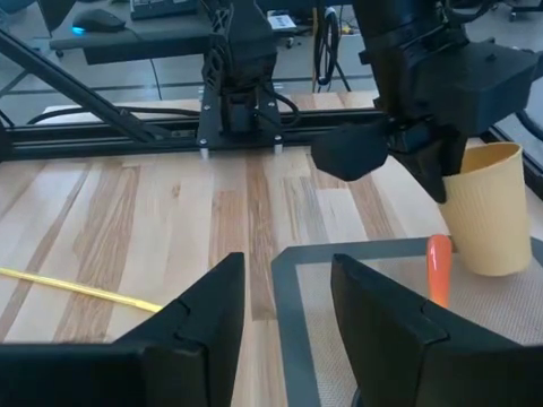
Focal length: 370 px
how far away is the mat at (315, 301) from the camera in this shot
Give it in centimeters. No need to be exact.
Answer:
34 centimeters.
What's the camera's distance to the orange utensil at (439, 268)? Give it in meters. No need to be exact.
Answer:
0.24 meters.
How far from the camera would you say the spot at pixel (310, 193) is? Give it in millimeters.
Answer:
465 millimeters.
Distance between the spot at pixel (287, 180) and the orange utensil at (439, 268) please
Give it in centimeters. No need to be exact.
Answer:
27 centimeters.
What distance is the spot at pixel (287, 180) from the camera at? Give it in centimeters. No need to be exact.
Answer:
49 centimeters.
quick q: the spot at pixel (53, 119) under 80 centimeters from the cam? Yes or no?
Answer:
Yes.
